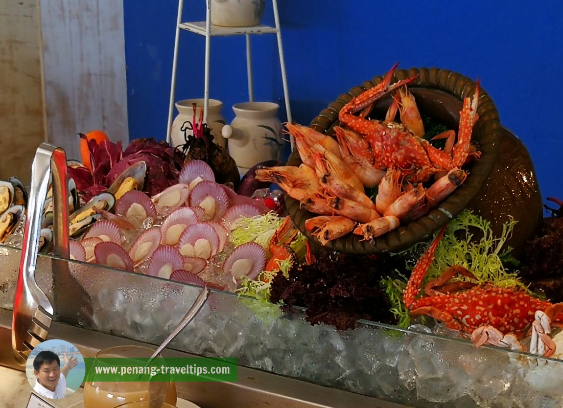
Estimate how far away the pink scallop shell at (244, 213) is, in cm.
133.3
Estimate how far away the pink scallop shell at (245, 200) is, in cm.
140.5
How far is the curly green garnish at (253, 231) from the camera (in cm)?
126.2
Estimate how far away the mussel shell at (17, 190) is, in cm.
144.3
